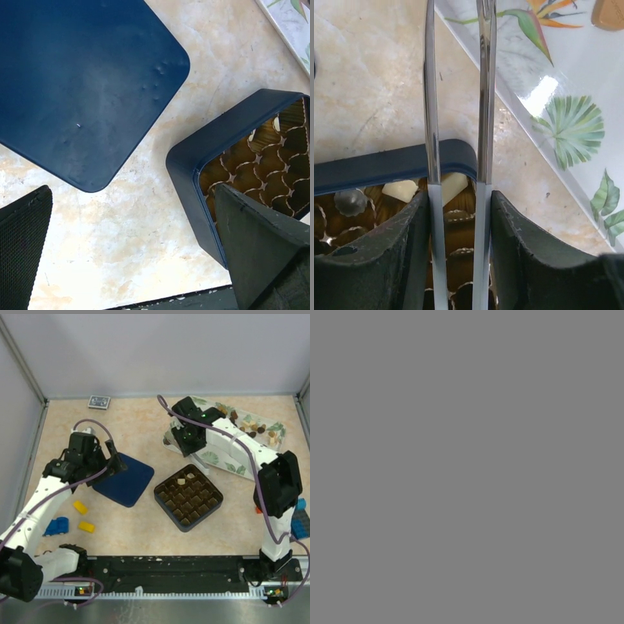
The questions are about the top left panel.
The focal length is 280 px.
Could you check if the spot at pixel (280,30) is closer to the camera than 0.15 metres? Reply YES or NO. NO
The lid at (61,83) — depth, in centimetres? Roughly 24.8 centimetres from the viewpoint.
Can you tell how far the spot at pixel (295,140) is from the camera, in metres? I'd estimate 0.381 metres.
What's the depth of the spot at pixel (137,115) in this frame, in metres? Close to 0.295 metres.
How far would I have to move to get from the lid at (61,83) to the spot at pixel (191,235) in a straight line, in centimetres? Around 27.1 centimetres, point to point.
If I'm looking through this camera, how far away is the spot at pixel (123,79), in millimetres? Looks like 276 millimetres.
